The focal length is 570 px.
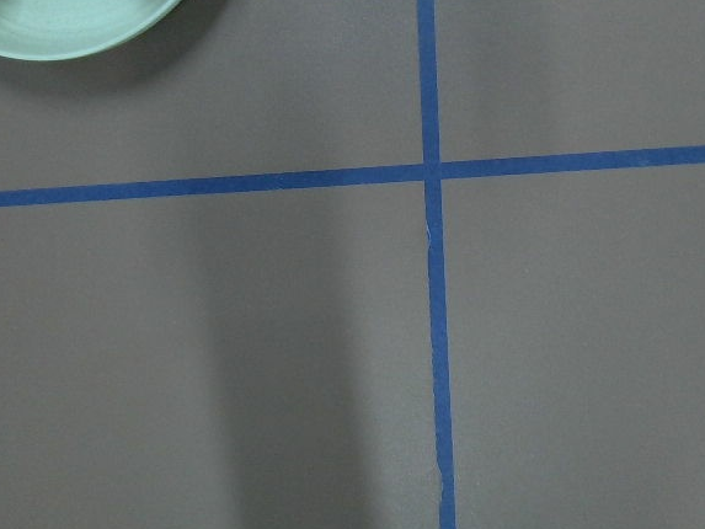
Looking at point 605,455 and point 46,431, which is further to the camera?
point 46,431

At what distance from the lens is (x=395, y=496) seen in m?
0.360

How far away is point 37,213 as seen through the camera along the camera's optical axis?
36.6cm

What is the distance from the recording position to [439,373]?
0.350 m

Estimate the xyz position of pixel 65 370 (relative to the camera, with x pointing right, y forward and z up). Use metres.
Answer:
(-0.187, 0.374, -0.069)

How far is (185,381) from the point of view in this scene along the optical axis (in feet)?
1.204

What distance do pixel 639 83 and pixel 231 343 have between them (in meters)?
0.289

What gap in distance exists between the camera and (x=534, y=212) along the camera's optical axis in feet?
1.099

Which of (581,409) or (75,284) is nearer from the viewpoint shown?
(581,409)

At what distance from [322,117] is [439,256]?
0.110 metres

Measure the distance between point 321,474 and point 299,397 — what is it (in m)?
0.051

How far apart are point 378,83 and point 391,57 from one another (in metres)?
0.017

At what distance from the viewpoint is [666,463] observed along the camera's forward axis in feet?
1.117

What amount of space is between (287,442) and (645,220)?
25.6 cm

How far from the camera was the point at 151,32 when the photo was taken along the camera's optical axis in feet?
1.141

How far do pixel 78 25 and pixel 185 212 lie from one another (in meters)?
0.129

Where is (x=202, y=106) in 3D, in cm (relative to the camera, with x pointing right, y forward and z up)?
(-9.2, 34.9, 9.7)

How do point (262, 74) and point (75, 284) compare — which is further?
point (75, 284)

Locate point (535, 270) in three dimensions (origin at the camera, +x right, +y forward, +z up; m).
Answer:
(0.110, 0.338, -0.003)

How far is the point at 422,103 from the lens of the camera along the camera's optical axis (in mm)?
336

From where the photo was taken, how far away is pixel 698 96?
319 mm
